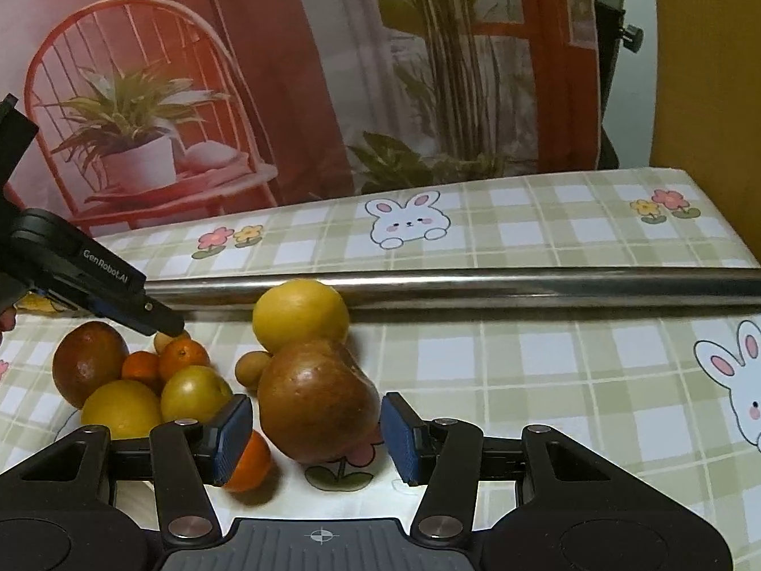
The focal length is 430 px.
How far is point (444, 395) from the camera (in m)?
0.234
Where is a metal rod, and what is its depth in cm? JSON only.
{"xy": [530, 286], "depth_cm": 24.2}
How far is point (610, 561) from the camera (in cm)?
4.1
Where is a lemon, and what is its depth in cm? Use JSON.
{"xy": [296, 309], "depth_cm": 24.8}
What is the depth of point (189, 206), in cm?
68.1
